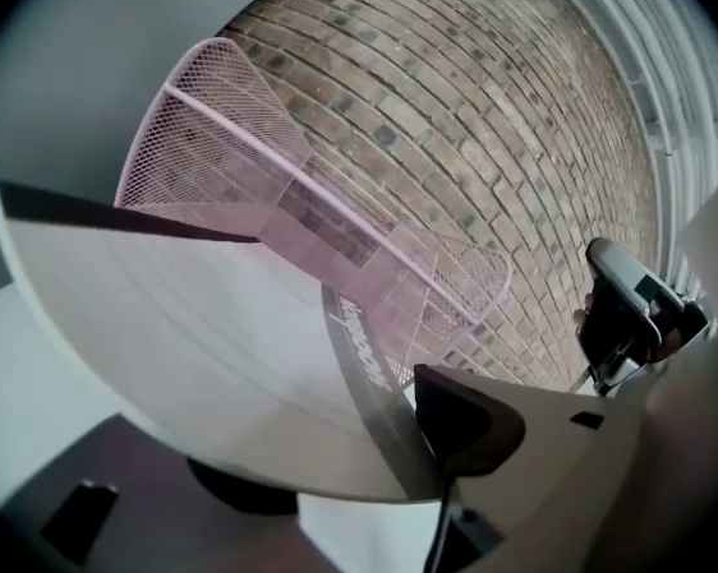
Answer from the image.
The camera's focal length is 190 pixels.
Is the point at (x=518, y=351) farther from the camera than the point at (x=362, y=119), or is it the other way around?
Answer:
the point at (x=518, y=351)
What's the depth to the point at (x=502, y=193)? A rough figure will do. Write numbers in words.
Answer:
thirty-seven centimetres
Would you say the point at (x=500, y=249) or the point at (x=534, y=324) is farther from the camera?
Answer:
the point at (x=534, y=324)
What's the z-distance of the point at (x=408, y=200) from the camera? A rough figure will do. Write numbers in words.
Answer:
thirty-seven centimetres
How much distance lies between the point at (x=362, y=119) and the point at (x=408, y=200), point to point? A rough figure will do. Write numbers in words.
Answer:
nineteen centimetres
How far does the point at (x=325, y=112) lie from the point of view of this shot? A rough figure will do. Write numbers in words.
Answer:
twenty-nine centimetres
